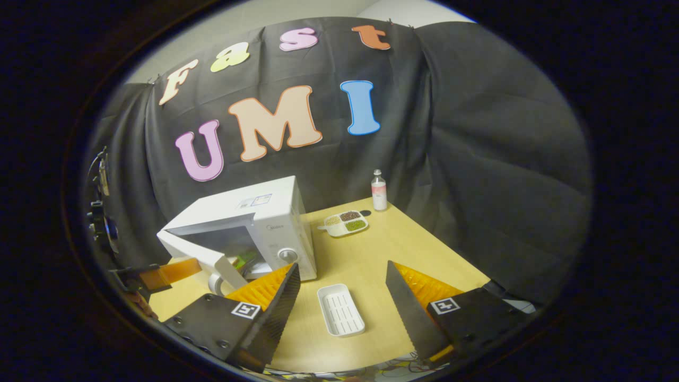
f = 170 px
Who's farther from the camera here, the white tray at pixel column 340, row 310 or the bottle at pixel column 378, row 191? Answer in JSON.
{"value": "bottle"}
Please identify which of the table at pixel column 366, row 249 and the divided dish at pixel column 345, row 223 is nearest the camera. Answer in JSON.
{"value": "table"}
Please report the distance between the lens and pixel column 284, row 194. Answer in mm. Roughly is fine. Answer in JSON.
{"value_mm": 396}
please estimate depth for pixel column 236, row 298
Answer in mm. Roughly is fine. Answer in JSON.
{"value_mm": 71}
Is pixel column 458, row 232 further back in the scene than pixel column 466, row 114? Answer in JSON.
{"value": true}
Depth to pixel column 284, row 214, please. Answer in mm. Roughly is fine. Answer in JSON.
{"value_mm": 306}
